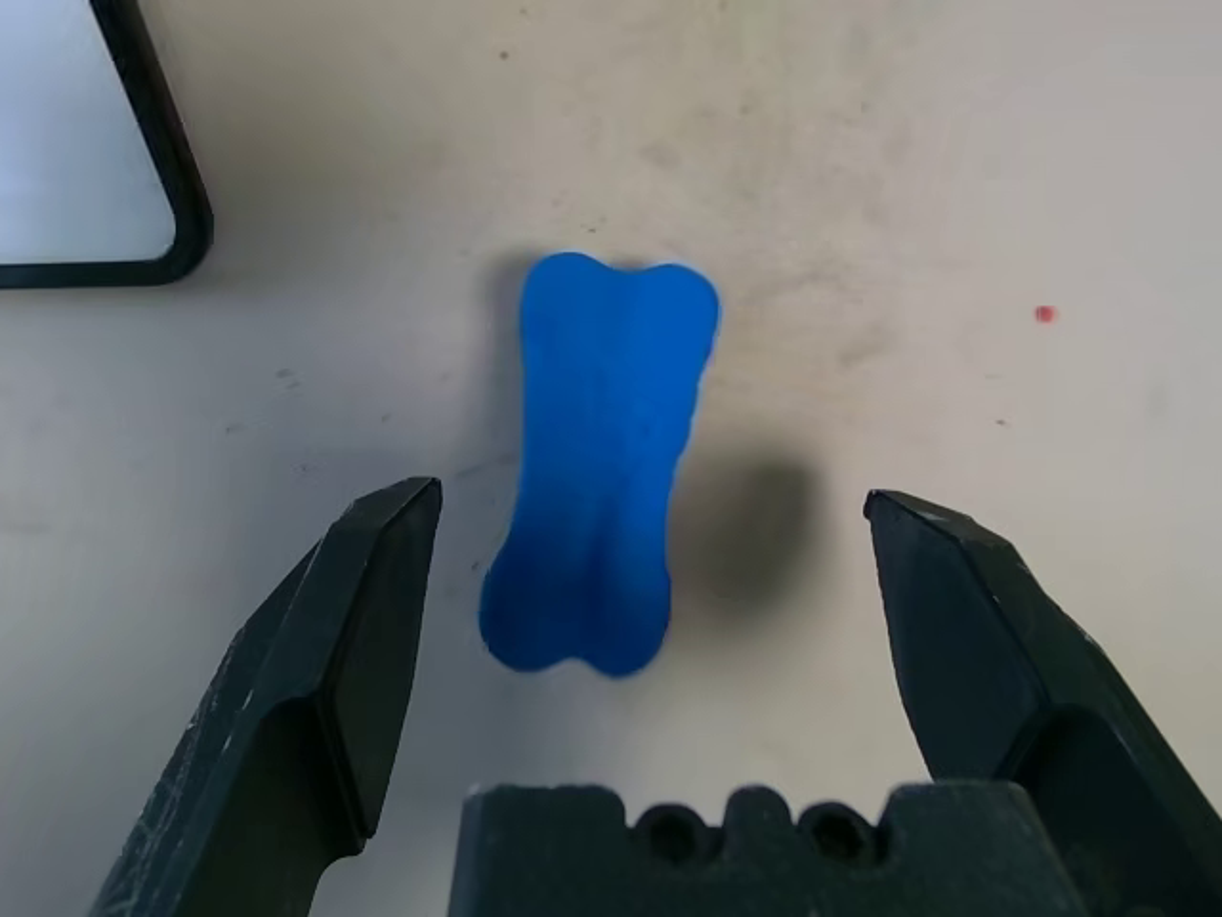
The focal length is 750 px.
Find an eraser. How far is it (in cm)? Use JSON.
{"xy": [598, 463], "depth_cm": 13.3}
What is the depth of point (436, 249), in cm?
14.3
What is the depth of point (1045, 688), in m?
0.076
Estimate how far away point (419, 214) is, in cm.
14.3
